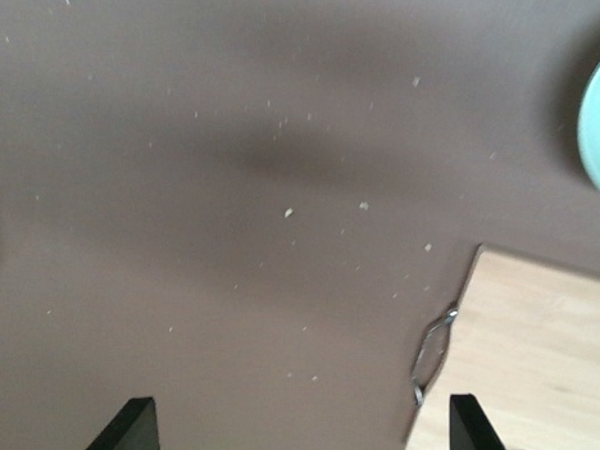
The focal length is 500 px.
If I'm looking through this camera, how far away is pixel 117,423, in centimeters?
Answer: about 13.4 cm
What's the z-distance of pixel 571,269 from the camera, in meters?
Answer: about 0.382 m
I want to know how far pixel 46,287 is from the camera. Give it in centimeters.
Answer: about 54.9 cm
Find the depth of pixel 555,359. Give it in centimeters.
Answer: about 40.4 cm
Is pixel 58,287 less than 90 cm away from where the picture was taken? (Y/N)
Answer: Y
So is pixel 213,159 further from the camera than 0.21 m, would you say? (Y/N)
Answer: Y
